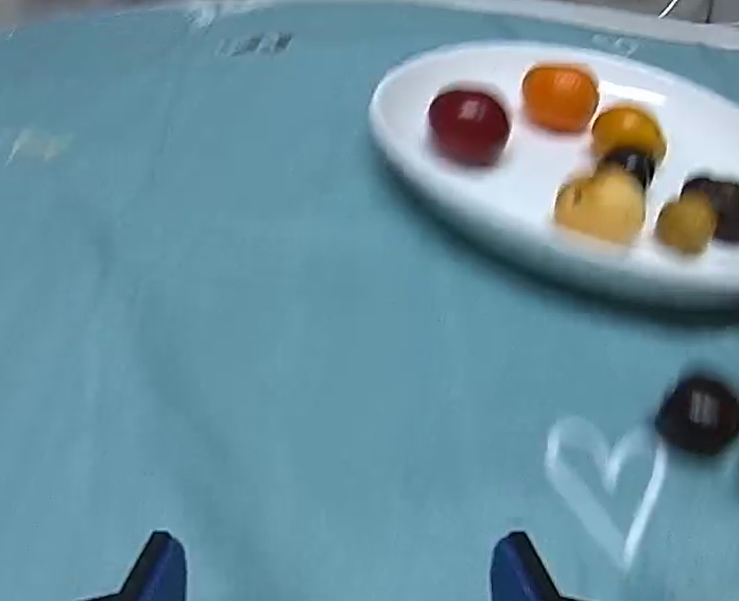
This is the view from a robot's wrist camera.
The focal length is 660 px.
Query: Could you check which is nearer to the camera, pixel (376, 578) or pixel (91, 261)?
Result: pixel (376, 578)
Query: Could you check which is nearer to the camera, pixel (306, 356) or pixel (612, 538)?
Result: pixel (612, 538)
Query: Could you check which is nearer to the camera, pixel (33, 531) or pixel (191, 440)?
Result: pixel (33, 531)
